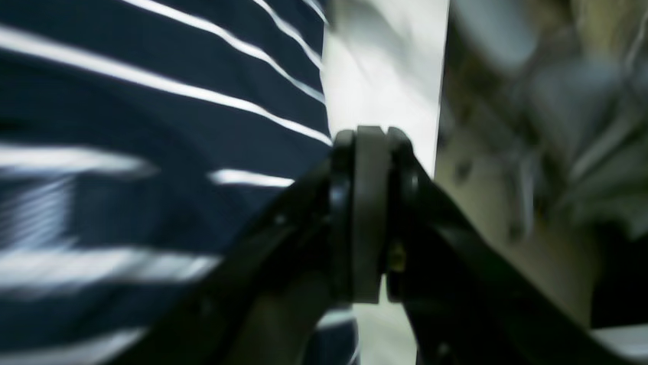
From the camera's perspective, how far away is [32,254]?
0.159 m

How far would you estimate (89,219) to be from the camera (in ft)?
0.561

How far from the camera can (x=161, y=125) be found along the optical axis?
19.9cm

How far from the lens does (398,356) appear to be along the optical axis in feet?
0.695

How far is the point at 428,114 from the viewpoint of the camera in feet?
1.111

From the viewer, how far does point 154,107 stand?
20.0cm

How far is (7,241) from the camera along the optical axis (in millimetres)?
156

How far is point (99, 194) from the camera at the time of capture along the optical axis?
0.175 metres
